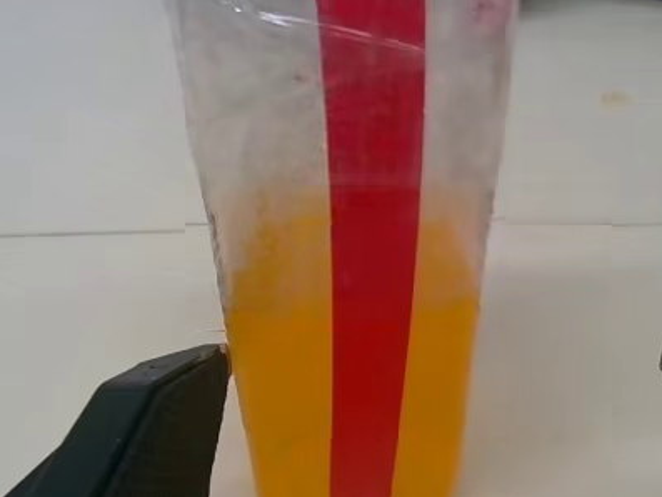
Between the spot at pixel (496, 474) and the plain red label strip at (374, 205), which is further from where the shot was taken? spot at pixel (496, 474)
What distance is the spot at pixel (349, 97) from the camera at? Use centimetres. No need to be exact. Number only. 9
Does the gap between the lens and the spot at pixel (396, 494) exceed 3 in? yes
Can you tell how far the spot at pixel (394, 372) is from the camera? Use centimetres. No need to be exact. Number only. 11
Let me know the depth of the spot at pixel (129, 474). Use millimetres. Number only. 66
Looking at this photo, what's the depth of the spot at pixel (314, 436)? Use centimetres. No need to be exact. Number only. 12
